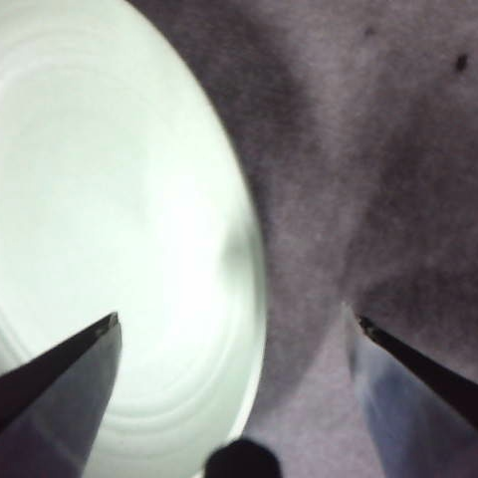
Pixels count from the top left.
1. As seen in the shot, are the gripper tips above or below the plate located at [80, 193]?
In the shot, the gripper tips are below the plate located at [80, 193].
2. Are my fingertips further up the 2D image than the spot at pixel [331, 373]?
Yes.
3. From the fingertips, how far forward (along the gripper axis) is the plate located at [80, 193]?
0.052 metres from the fingertips.
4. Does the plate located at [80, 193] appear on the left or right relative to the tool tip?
The answer is left.
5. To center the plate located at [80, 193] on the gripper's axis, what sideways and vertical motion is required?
Shift 0.059 metres to the left and 0.026 metres up.
